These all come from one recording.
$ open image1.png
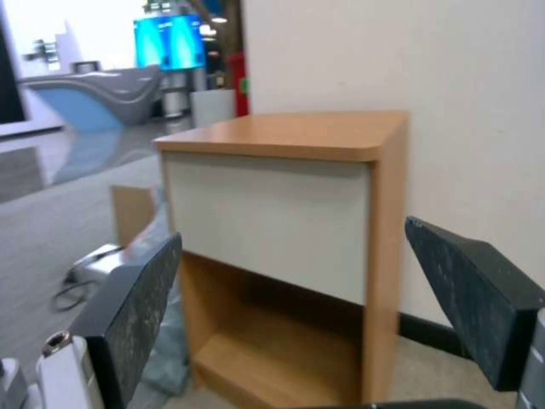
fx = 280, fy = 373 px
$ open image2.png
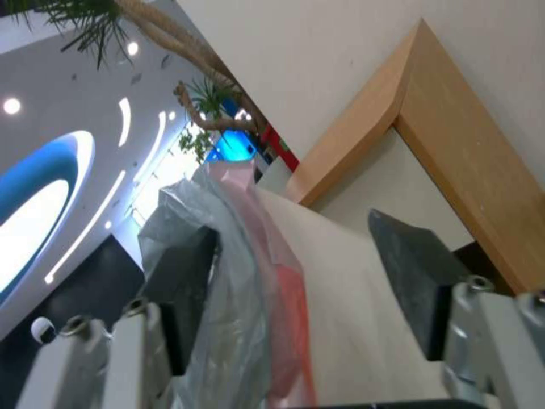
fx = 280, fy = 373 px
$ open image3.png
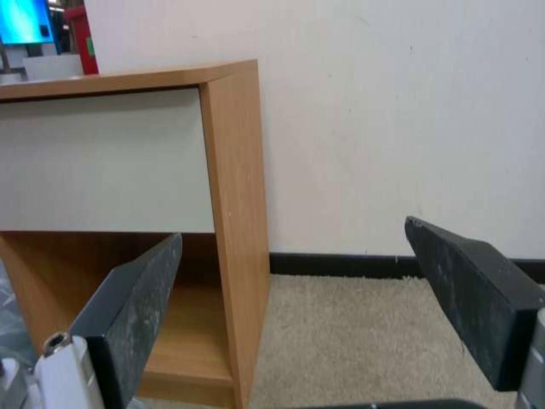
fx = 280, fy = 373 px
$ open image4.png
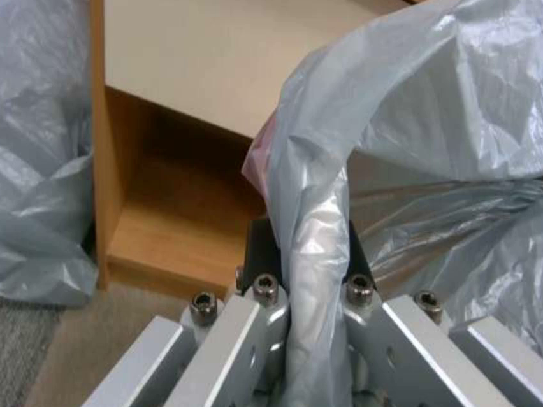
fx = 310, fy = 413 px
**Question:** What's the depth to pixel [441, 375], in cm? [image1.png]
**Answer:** 64.0 centimetres, roughly.

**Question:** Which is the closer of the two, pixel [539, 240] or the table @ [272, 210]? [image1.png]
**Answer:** That's the table @ [272, 210].

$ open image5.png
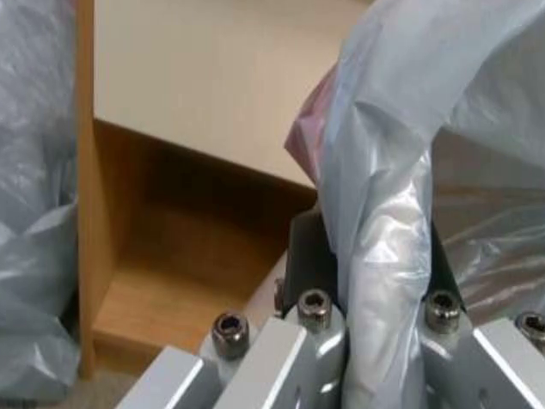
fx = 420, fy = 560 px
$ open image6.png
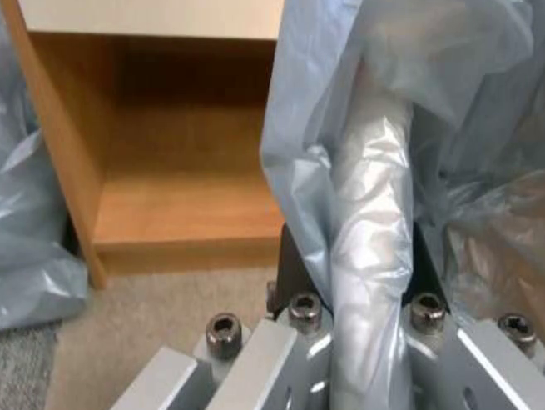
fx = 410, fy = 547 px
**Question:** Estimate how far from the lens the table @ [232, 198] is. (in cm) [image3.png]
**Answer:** I'd estimate 43.3 centimetres.

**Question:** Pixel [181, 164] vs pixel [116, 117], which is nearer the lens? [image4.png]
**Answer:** Pixel [116, 117] is closer.

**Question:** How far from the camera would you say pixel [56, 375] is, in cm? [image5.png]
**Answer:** Maybe 46.0 centimetres.

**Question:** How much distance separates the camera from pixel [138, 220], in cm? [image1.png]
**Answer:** I'd say 117.0 centimetres.

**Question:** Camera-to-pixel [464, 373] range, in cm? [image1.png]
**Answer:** Roughly 64.4 centimetres.

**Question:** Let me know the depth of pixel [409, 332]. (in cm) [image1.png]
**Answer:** It's 74.5 centimetres away.

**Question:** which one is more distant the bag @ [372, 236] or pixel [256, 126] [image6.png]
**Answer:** Pixel [256, 126] is the farther one.

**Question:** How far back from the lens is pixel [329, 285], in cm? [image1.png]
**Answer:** Approximately 41.9 centimetres.

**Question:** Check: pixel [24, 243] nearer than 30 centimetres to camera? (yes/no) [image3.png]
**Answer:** no

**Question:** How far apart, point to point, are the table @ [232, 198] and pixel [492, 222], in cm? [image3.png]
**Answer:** My estimate is 72.7 centimetres.

